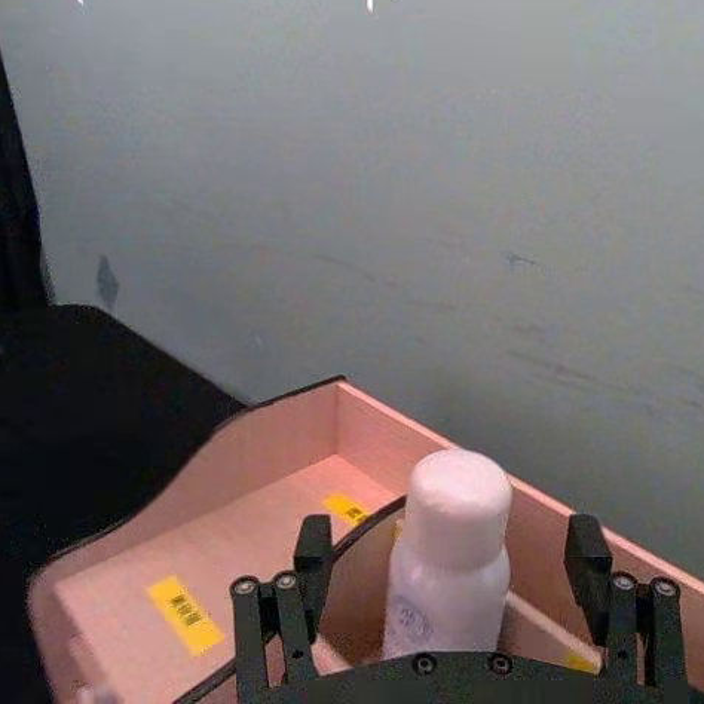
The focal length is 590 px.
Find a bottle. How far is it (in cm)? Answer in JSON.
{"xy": [447, 588], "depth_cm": 19.3}
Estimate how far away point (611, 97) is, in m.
0.291
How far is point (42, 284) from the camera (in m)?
0.932
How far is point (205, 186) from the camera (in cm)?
55.7
